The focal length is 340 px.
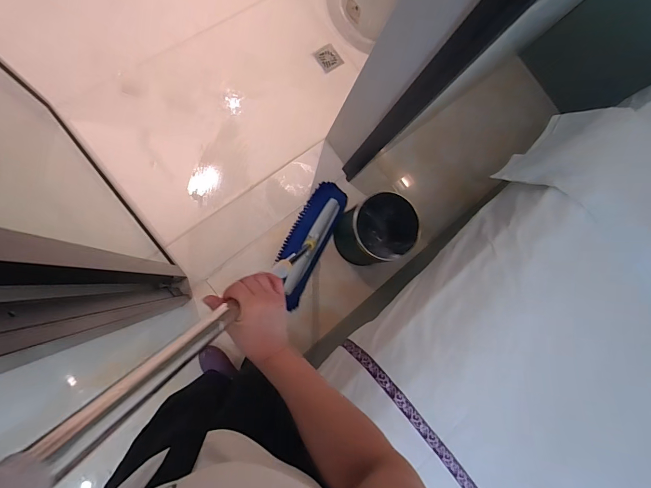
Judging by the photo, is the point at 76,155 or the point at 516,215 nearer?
the point at 516,215

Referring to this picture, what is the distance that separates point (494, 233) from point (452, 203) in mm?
515

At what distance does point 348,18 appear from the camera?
4.344 feet

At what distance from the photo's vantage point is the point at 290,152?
50.67 inches

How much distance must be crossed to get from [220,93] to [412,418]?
123.4cm

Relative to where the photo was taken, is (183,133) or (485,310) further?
(183,133)

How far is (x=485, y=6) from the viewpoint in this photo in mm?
528

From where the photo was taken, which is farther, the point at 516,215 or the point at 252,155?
the point at 252,155

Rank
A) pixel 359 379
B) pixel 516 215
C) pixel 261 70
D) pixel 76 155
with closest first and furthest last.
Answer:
pixel 359 379 → pixel 516 215 → pixel 76 155 → pixel 261 70

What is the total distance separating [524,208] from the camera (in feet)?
3.079

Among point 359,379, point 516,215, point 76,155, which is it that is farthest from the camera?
point 76,155

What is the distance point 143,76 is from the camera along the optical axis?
1.237m

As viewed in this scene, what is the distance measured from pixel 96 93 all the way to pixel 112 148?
200 mm

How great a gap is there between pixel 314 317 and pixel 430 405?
0.568 metres

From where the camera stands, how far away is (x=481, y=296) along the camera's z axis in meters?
0.834

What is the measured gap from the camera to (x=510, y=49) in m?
1.307

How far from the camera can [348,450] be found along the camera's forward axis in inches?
14.81

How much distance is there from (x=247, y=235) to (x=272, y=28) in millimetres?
821

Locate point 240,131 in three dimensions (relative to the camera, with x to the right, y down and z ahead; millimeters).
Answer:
(-318, -421, 1271)

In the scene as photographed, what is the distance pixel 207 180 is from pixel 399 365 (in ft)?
2.974

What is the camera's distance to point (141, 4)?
4.190 feet

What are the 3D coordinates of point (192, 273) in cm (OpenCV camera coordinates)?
(-46.1, 10.1, 117.0)

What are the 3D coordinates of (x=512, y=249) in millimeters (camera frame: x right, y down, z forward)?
(480, 13, 870)
